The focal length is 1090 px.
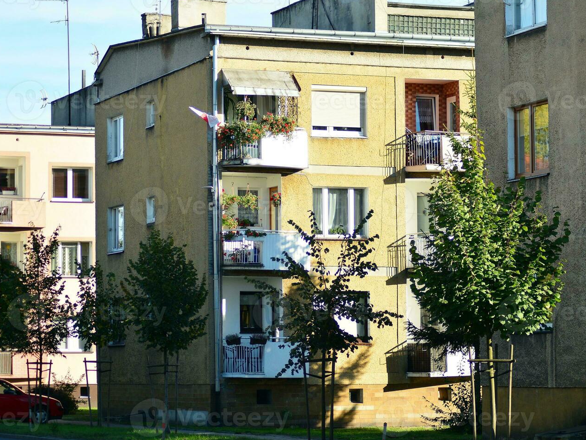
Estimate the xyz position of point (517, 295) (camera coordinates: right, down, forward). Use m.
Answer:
(3.75, 1.26, 18.17)

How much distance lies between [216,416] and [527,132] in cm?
1335

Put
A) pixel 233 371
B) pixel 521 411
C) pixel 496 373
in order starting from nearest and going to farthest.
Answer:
1. pixel 496 373
2. pixel 521 411
3. pixel 233 371

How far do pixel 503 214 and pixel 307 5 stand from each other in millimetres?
21506

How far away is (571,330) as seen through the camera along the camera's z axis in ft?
68.9

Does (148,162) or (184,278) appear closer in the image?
(184,278)

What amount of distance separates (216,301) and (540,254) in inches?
576

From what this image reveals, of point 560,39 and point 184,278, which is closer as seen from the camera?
point 560,39

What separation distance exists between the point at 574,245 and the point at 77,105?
34.0m

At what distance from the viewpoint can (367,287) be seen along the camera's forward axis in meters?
32.6

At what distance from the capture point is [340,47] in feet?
108

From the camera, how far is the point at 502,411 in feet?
76.0

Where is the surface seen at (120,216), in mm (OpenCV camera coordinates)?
(-5967, -104, 37655)

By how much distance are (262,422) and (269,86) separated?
31.5 ft

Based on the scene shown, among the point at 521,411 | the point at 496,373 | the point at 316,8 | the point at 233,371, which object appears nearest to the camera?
the point at 496,373

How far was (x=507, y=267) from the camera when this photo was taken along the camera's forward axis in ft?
60.7

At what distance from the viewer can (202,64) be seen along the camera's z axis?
3200 cm

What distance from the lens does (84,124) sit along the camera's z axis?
50.1m

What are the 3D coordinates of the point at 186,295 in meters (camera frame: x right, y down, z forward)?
(-2.50, 1.77, 25.62)

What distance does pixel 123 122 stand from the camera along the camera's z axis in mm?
37281

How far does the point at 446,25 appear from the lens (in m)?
36.1

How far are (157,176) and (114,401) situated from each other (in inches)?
319
